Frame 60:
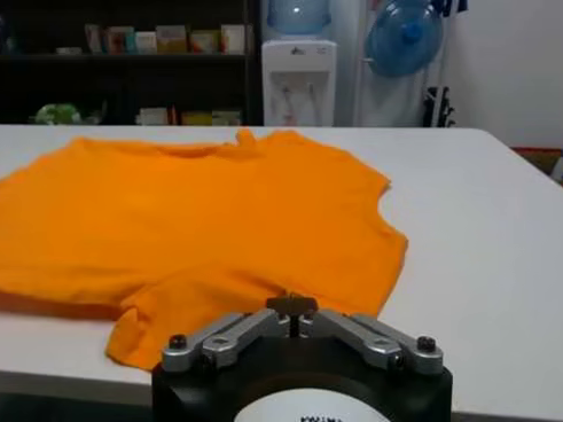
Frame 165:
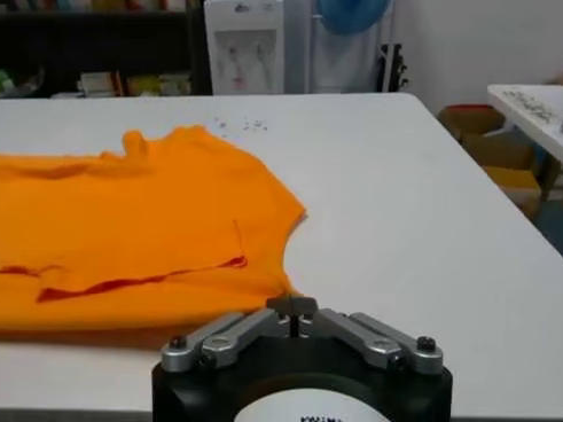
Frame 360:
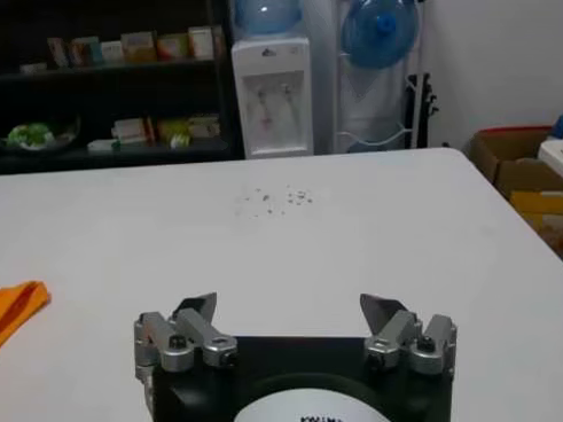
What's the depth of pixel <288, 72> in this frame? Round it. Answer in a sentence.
It's 149 cm away.
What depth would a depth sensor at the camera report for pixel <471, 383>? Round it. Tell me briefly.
Around 31 cm.
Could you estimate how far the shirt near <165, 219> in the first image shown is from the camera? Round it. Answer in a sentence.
The depth is 43 cm.
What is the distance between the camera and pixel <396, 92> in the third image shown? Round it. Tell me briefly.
Somewhere near 188 cm.
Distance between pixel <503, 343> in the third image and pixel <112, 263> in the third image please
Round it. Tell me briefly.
Around 45 cm, point to point.
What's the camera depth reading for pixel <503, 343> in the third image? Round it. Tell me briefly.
34 cm.
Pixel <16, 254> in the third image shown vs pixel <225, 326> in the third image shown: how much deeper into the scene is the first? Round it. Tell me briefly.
Around 14 cm deeper.
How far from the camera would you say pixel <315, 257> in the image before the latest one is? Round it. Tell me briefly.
About 34 cm.
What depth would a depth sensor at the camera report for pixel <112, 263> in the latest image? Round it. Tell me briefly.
Somewhere near 49 cm.
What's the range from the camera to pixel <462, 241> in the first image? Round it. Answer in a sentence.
The depth is 40 cm.
